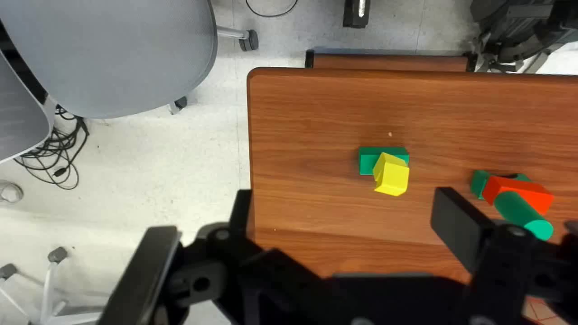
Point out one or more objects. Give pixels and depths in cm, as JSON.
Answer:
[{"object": "green block", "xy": [524, 215], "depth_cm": 35.2}, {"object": "grey chair", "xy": [112, 54], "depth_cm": 72.9}]

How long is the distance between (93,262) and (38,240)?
1.007 ft

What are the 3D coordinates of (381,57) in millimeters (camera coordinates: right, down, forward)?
(295, -343, 1068)

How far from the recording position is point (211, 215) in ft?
4.987

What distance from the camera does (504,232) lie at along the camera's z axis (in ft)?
0.382

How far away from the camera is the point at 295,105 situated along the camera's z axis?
1.464 feet

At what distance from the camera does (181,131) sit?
1.355 m

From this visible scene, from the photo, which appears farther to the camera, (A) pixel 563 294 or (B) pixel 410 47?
(B) pixel 410 47

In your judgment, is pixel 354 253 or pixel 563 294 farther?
pixel 354 253

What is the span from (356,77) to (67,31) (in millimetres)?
651

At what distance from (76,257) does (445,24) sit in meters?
2.010

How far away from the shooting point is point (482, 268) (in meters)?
0.090

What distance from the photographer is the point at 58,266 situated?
5.957ft

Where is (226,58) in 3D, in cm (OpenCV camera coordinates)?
(-23.2, -38.6, 120.6)

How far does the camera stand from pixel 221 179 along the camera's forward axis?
1.428 meters

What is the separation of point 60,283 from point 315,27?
76.55 inches

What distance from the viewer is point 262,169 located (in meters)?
0.491

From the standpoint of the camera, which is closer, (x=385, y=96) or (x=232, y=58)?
(x=385, y=96)
